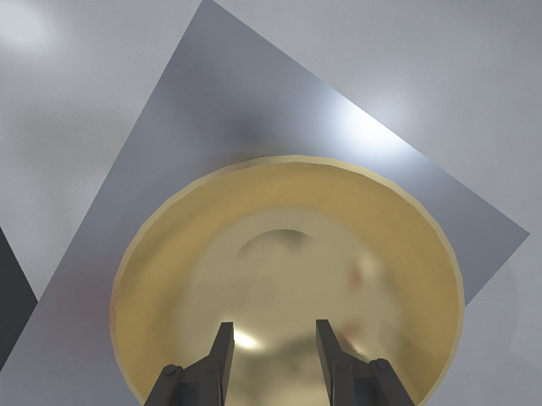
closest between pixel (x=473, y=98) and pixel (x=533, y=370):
Pixel (x=473, y=98)
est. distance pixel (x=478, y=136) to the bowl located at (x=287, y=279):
154 mm
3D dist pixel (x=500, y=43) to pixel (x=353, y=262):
158 mm
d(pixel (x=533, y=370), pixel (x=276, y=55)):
305 mm
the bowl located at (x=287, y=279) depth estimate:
202 mm
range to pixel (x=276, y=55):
172 mm
